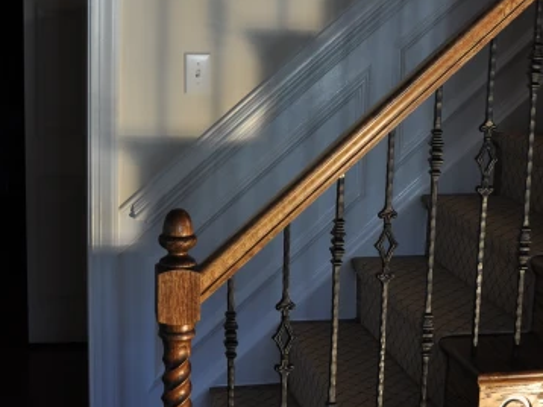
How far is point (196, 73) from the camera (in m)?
3.428
